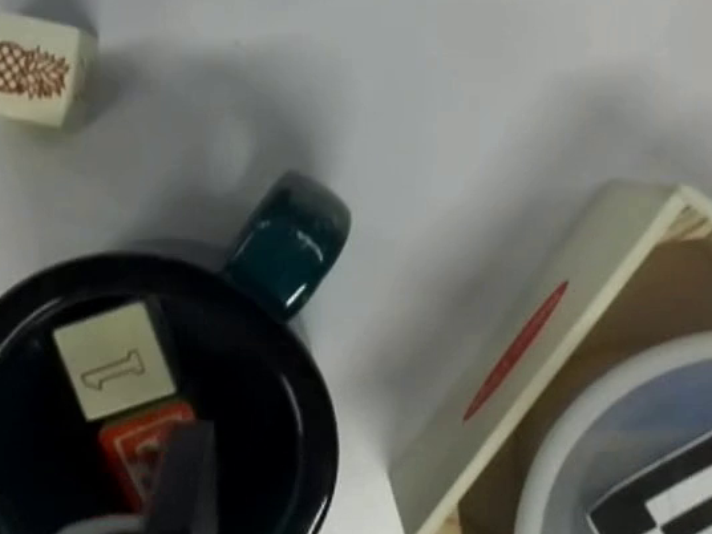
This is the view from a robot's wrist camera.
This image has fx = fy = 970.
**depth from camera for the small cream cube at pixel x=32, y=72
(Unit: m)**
0.29 m

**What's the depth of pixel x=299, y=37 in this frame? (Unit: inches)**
13 in

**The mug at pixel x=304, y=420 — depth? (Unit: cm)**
26 cm

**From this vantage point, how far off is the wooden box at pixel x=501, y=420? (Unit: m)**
0.28 m

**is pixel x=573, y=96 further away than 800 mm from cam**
No

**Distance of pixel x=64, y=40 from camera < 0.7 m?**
Yes

